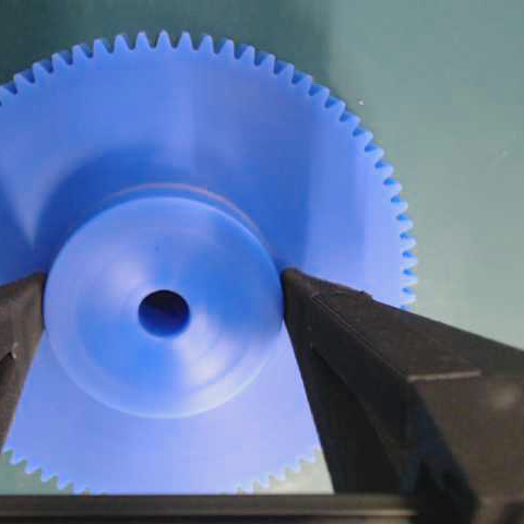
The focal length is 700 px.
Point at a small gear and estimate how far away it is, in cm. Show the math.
Position in the image: (163, 318)
Opposite edges: (41, 61), (296, 462)
Span in the image = sqrt((296 - 41)^2 + (462 - 61)^2) = 475 px
Actual span: about 12.9 cm
Depth = focal length * actual span / span in the image = 700 * 12.9 / 475 = 19.0 cm
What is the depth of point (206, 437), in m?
0.195
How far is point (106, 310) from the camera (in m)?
0.166
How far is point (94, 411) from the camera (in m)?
0.190
